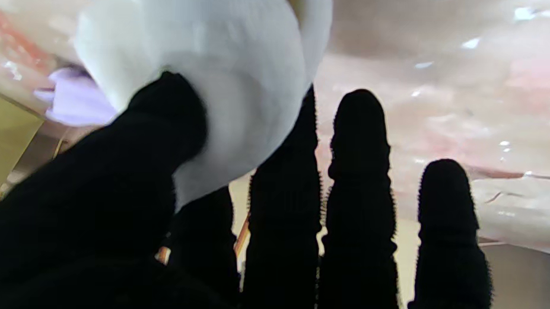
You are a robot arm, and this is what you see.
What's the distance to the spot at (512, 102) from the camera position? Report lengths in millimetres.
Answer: 139
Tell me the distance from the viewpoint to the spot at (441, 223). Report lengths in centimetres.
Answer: 11.9
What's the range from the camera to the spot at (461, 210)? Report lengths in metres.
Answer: 0.119
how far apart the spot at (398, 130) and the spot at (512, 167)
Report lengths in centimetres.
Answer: 7.2
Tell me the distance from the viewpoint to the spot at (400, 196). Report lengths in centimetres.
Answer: 30.6
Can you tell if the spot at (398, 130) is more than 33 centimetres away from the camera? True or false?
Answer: false
